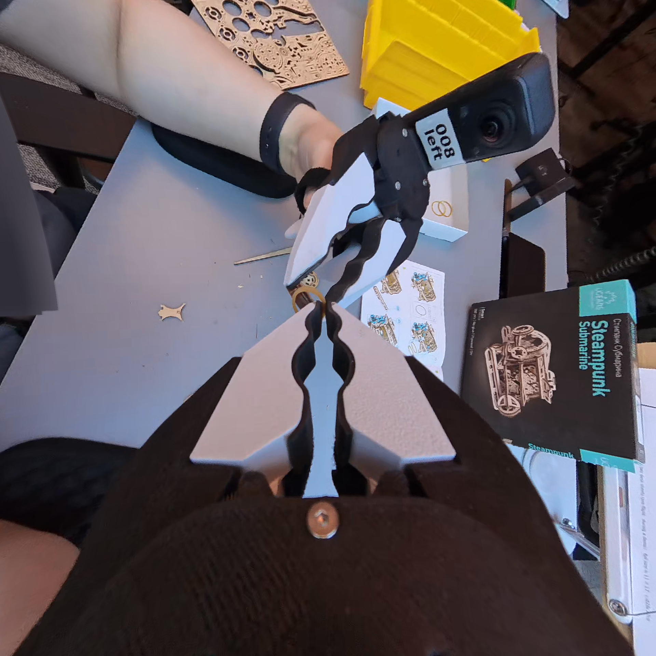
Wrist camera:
At what distance from the camera does the laser-cut wooden sheet at (270, 39) appear (centimeters)? A rough figure will do.
Answer:
40 centimetres
What's the camera depth reading for the thin stick at (262, 256) (centimeters)? A rough figure will do.
Answer:
35 centimetres
Which sits closer to the camera, the instruction sheet at (405, 312) or the loose wooden scrap at (172, 312), in this frame?
Answer:
the loose wooden scrap
How far is the dark kit box at (554, 372) from me, looking through this camera (centimeters)? A rough figure will do.
Answer:
32 centimetres
